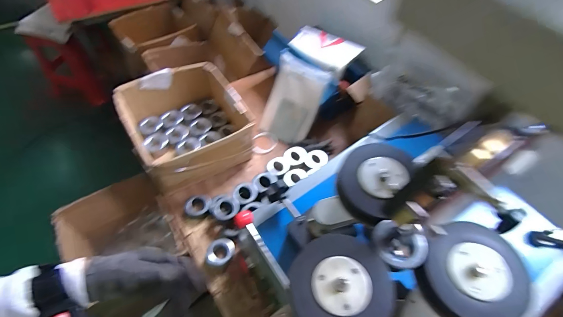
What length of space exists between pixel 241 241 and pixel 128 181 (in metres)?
0.40

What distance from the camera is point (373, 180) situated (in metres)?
0.43

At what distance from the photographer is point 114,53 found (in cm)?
154.6

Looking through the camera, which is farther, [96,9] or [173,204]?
[96,9]

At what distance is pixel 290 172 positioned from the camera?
903 millimetres

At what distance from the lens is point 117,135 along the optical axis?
188.3cm

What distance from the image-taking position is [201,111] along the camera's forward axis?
1002mm

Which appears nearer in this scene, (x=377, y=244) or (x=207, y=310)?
(x=377, y=244)

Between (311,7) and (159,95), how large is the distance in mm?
923

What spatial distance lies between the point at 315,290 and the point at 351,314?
0.05m

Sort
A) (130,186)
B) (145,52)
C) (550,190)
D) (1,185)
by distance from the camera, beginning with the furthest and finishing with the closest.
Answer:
(1,185), (145,52), (130,186), (550,190)

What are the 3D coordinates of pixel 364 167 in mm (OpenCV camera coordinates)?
(134, 14, 451)

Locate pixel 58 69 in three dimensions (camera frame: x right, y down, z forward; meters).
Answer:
(-1.299, -0.518, 1.629)

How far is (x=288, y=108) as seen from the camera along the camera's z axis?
1002mm

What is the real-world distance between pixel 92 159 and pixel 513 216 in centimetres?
215.8

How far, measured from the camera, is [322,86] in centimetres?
91.2

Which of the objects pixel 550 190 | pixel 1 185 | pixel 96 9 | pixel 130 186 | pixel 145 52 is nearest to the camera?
pixel 550 190

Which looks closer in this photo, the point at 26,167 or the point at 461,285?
the point at 461,285

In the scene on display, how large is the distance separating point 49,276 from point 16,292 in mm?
31

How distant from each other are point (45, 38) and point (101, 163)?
77.2 cm

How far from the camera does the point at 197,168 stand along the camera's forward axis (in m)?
0.80

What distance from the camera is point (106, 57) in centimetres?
157.5

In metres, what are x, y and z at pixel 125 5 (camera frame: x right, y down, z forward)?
(-0.745, -0.732, 1.333)
